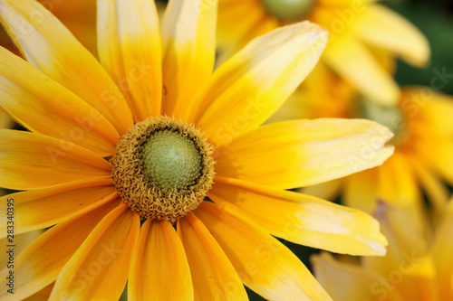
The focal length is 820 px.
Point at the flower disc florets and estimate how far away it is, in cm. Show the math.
Position in the image: (162, 168)
Edge pixels: (154, 117), (171, 221)
Apparent span = sqrt((171 - 154)^2 + (221 - 117)^2) = 105 px
Real span: about 2.2 cm
Depth = focal length * real span / apparent span = 820 * 2.2 / 105 = 17.2 cm
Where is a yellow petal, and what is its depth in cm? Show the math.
Position in the image: (304, 151)
Edge pixels: (216, 164), (391, 135)
Apparent span = sqrt((391 - 216)^2 + (164 - 135)^2) = 177 px
Real span: about 3.9 cm
Depth = focal length * real span / apparent span = 820 * 3.9 / 177 = 18.1 cm
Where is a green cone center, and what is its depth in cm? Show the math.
Position in the image: (171, 160)
Edge pixels: (149, 136), (194, 184)
Apparent span = sqrt((194 - 149)^2 + (184 - 136)^2) = 66 px
Real span: about 1.4 cm
Depth = focal length * real span / apparent span = 820 * 1.4 / 66 = 17.4 cm
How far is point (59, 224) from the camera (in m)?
0.163
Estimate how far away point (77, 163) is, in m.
0.169
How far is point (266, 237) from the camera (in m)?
0.174
